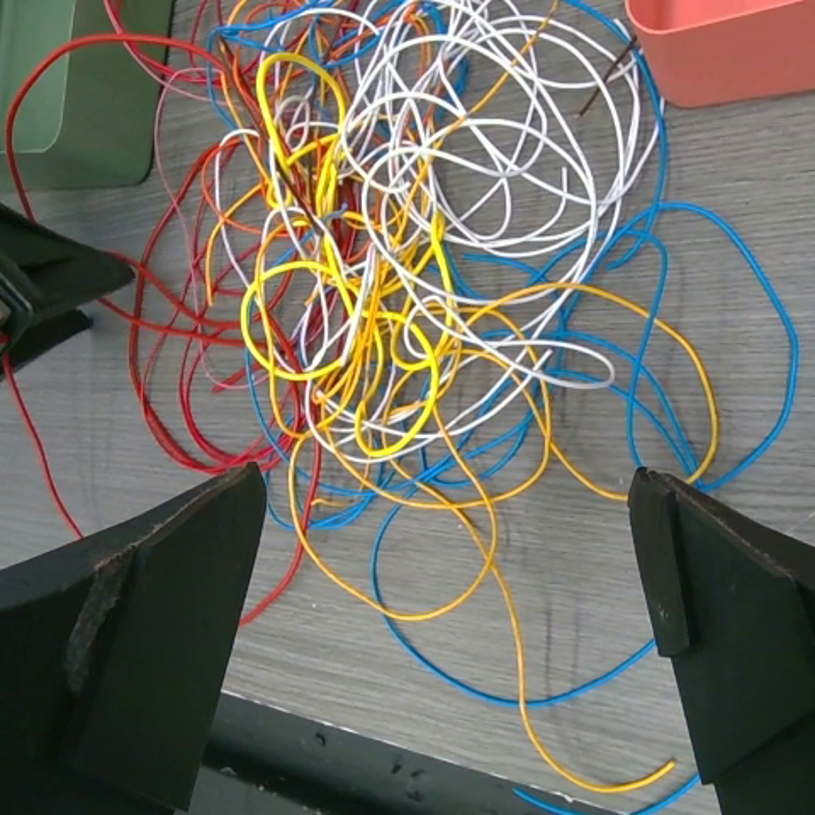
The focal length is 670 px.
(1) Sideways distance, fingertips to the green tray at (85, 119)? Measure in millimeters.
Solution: Probably 203 millimetres to the left.
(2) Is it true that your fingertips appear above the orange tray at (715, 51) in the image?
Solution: No.
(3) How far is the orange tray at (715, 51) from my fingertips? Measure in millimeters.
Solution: The orange tray at (715, 51) is 177 millimetres away.
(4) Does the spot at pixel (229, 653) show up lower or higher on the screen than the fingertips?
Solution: The spot at pixel (229, 653) is lower in the camera image.
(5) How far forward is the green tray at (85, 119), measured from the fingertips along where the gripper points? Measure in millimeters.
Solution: That'd be 268 millimetres.
